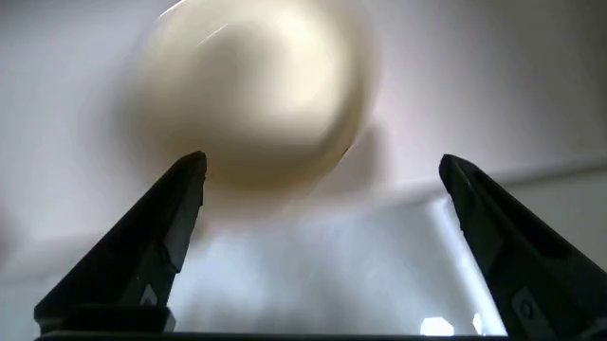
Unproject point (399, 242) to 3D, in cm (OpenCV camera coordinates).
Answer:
(18.5, 14.1, 59.9)

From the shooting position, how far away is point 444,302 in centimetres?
57.8

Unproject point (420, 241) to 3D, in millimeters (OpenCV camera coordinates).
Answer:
(223, 137, 595)

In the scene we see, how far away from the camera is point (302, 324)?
0.602m

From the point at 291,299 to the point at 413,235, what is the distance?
0.270m

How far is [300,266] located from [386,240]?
17.7cm

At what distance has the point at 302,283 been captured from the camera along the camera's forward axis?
61.0 cm

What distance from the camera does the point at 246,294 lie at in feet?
2.035

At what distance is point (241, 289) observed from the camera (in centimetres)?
62.2

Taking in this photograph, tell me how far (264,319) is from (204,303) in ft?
0.417

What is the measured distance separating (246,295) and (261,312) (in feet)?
0.147

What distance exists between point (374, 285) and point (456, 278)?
153 millimetres

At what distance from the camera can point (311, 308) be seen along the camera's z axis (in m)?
0.603

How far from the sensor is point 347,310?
1.953ft

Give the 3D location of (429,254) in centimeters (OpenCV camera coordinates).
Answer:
(23.8, 16.1, 59.0)

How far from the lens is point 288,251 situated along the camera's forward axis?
2.034 ft

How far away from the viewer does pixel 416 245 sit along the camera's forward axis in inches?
23.41
